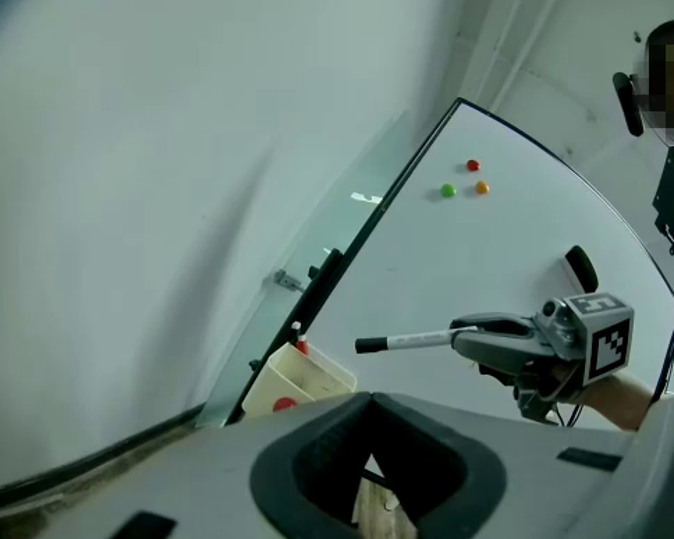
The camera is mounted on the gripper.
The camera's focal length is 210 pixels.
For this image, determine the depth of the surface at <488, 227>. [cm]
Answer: 34.4 centimetres
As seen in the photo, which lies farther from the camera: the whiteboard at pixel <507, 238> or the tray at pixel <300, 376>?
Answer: the whiteboard
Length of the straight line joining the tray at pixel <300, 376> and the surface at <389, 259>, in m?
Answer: 0.239 metres
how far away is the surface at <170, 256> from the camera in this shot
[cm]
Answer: 51.2 centimetres
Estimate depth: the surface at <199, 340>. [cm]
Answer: 77.0 centimetres
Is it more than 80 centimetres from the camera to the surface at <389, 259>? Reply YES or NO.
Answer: NO
